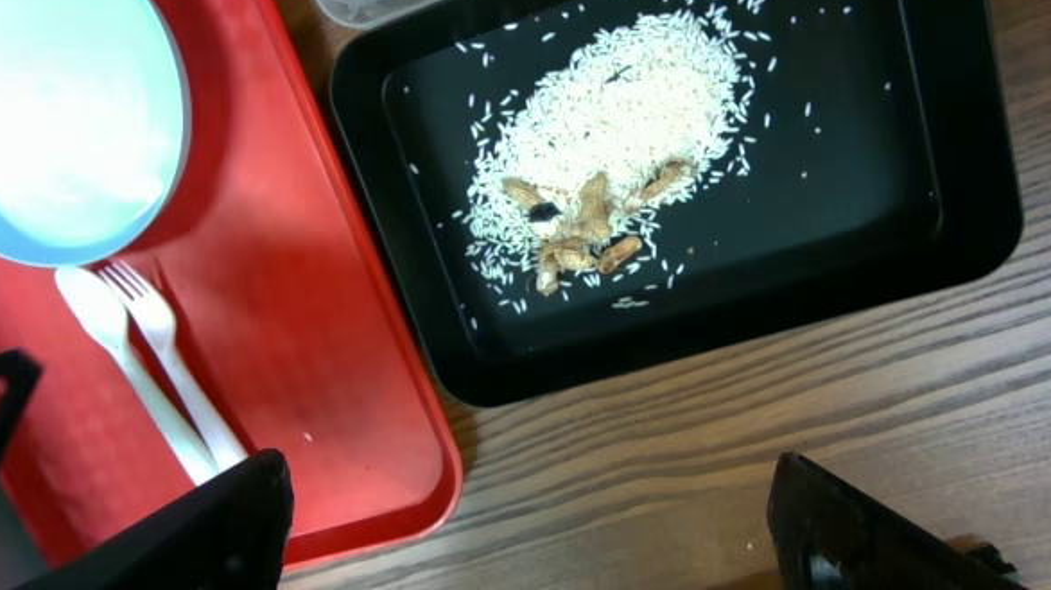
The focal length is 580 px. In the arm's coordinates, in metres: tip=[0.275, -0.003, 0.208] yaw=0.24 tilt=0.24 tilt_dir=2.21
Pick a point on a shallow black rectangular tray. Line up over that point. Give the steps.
Shallow black rectangular tray: pixel (965, 214)
Going straight down, the gripper lands at: (569, 251)
Error right in the picture: about 0.184 m
Error up in the picture: about 0.024 m
Picture right, in the arm's axes = (cos(yaw), sin(yaw)) = (cos(0.24), sin(0.24)) = (0.971, 0.238)
Picture up, in the arm's axes = (-sin(yaw), cos(yaw)) = (-0.238, 0.971)
Move = error right * picture right + error up * picture up = 0.184 * (0.971, 0.238) + 0.024 * (-0.238, 0.971) = (0.173, 0.067) m
Target = tip + move = (0.275, -0.003) + (0.173, 0.067) = (0.448, 0.064) m
Distance to move = sqrt(0.173^2 + 0.067^2) = 0.186 m
Lined up before moving (within 0.02 m)? 0.186 >= 0.02, so no
